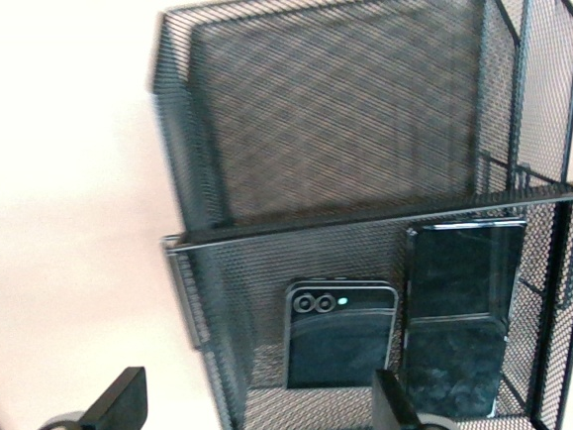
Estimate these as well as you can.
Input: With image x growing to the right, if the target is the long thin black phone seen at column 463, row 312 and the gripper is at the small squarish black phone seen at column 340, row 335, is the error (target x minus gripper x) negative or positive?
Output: positive
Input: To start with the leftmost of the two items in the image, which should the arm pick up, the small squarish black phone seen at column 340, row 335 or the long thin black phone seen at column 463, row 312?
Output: the small squarish black phone
